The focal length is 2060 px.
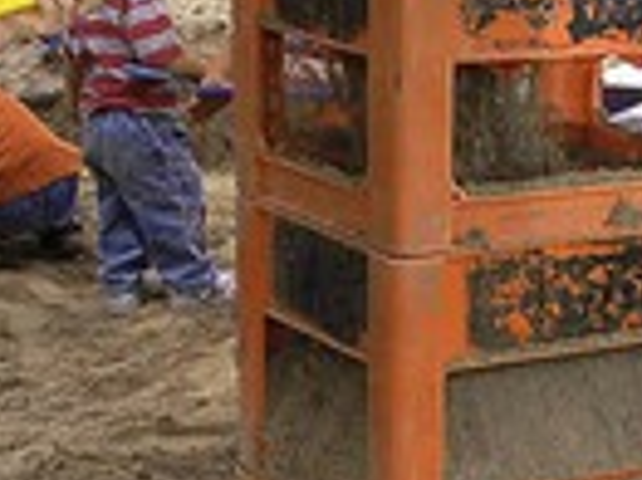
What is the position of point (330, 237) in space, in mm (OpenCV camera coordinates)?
(16, -3, 2742)

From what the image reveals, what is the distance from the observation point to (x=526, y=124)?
2.78m

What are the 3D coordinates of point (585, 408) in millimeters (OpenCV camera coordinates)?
(356, 230, 2783)

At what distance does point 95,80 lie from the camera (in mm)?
5513

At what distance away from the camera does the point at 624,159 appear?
9.64 ft

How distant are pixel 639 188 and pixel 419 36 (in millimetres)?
377

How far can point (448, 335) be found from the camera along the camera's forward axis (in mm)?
2622

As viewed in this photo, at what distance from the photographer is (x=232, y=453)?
14.7 ft

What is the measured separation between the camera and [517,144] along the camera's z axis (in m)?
2.78

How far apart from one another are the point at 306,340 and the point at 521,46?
62 cm

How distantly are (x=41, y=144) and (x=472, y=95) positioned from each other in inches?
137

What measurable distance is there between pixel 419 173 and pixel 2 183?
3649 mm

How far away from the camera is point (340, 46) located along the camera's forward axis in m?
2.65

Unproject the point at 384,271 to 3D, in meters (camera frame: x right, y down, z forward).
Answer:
(0.08, 0.04, 2.59)

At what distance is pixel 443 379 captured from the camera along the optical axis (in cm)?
265

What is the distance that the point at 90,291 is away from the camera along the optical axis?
5894mm

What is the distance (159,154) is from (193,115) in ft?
0.44

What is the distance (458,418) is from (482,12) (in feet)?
1.80
